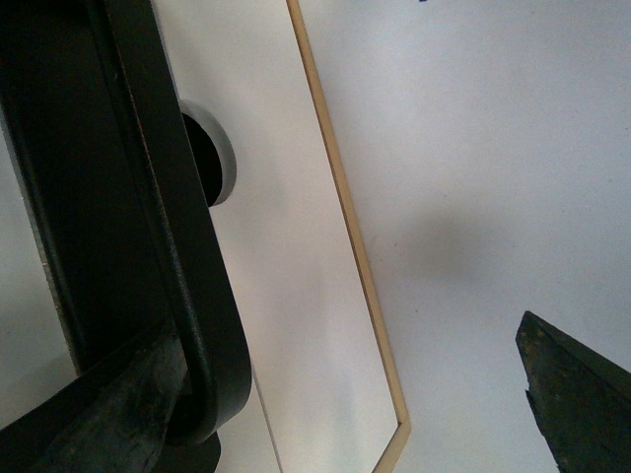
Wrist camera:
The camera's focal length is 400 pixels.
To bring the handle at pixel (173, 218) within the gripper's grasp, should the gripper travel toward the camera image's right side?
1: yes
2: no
2

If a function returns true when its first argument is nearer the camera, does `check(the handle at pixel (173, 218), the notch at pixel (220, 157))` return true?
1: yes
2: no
1

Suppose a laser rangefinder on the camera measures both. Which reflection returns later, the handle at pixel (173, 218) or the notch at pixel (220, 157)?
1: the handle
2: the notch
2

